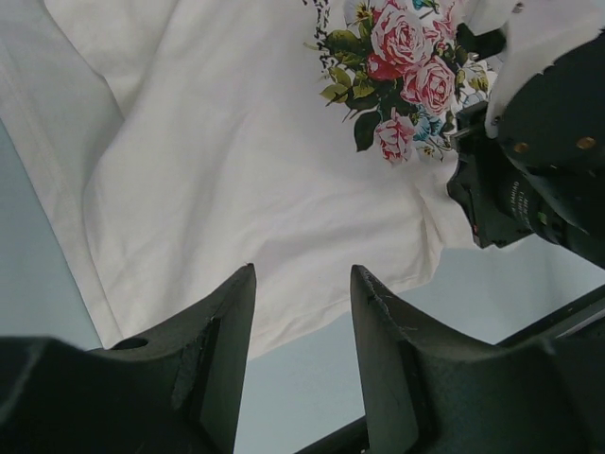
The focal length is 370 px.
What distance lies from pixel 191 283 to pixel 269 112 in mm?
170

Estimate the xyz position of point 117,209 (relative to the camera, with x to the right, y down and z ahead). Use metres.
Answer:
(-0.152, -0.017, 0.297)

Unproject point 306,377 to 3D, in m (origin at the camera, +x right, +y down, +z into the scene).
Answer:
(0.001, 0.155, 0.386)

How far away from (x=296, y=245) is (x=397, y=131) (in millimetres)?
164

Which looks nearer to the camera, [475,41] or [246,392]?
[475,41]

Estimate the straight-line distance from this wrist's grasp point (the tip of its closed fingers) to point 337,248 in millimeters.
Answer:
233

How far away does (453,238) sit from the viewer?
41.9 cm

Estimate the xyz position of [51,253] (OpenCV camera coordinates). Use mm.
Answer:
(-198, 18, 285)

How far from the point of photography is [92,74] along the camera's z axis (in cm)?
28.1

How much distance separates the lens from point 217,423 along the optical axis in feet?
0.291

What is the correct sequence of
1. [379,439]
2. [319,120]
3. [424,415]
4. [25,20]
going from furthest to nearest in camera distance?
[319,120], [25,20], [379,439], [424,415]

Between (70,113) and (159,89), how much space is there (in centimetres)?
6.8

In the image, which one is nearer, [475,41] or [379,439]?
[379,439]

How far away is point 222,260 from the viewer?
33.4cm

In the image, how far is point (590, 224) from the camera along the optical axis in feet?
0.549

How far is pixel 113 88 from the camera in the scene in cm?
28.1

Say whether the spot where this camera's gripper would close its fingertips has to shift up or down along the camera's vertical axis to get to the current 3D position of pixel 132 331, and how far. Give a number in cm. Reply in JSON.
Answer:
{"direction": "down", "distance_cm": 6.9}

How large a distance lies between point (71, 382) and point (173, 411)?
1.00 inches

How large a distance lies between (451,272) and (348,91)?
24.9 centimetres

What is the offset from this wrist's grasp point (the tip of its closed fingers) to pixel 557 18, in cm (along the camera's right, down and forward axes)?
(12.8, -12.4, 3.4)

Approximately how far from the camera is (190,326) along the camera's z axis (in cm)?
8.6

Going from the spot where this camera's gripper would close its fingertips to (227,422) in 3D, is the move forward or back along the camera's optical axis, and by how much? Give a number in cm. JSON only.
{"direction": "back", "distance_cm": 4.9}

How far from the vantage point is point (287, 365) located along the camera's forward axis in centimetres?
37.5

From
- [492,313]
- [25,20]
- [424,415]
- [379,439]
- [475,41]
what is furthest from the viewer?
[492,313]

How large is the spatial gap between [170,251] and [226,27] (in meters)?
0.199

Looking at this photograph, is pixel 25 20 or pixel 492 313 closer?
pixel 25 20

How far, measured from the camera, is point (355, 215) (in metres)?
0.383
